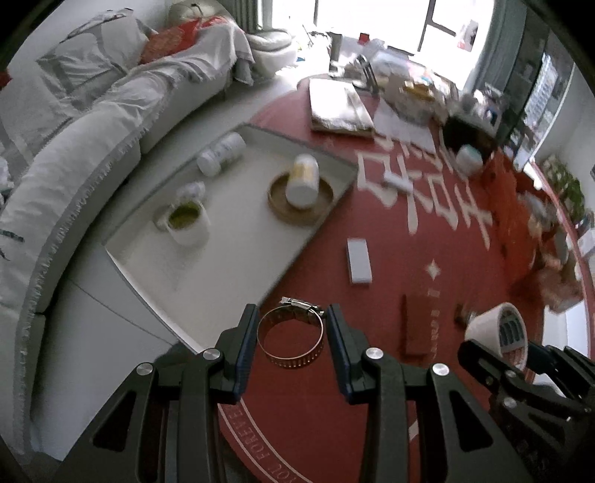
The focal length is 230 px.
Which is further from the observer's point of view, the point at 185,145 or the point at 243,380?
the point at 185,145

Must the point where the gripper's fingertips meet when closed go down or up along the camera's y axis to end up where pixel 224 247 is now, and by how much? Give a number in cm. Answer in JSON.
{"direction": "up", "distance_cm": 4.2}

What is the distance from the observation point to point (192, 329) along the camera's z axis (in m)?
0.201

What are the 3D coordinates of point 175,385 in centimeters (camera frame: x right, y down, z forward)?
(-4.0, 4.6, 6.2)

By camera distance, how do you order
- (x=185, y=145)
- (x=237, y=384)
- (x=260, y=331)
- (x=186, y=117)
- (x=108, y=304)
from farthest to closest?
(x=186, y=117), (x=185, y=145), (x=108, y=304), (x=260, y=331), (x=237, y=384)

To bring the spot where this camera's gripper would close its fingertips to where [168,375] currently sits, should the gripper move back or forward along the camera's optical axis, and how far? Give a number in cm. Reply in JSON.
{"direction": "back", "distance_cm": 6.4}

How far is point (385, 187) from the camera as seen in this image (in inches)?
12.26

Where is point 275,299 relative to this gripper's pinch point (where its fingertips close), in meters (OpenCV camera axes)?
(-0.016, 0.010, 0.091)

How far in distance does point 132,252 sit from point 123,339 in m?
0.556

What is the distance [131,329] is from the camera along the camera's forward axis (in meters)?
0.584

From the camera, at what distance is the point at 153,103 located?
0.648 m

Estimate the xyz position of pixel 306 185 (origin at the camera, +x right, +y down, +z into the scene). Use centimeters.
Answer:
(1.5, -7.1, 22.8)

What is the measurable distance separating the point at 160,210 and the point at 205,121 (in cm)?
125.4

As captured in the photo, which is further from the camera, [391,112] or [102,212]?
[102,212]

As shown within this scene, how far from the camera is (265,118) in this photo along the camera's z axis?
0.399 metres

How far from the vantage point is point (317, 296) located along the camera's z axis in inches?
8.87

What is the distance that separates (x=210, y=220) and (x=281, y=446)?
0.842 ft

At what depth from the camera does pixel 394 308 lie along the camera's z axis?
0.221 metres

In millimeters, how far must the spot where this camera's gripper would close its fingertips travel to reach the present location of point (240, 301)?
100

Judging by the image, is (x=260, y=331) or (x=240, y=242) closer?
(x=260, y=331)

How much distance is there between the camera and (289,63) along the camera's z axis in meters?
1.544

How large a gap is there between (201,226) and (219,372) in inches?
7.50

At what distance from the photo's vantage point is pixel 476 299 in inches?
8.93

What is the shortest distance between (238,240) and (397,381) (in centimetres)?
21.8

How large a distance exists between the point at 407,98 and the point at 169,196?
0.549 meters

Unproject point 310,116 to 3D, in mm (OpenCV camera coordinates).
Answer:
(38, -285, 410)

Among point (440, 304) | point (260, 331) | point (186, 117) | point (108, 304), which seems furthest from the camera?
point (186, 117)
